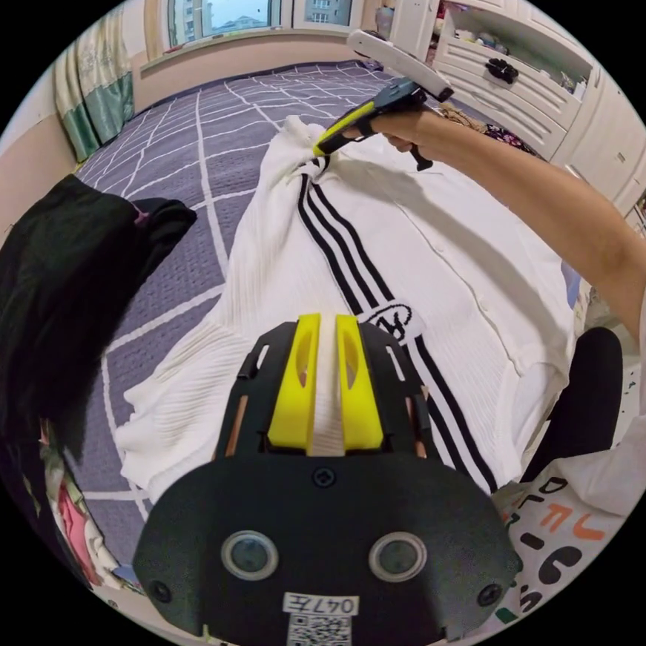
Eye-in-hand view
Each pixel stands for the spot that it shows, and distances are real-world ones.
dist pixel (171, 208) to pixel (335, 144): 23.5 cm
distance from camera to pixel (335, 144): 22.7 cm
pixel (262, 319) z-depth: 17.4 cm
dist pixel (335, 184) to pixel (454, 409): 30.8 cm
camera distance pixel (276, 228) minus pixel (454, 409): 6.0 cm
pixel (171, 208) compared to pixel (335, 184), nearer: Pixel (171, 208)
estimated depth of pixel (258, 314): 17.6 cm
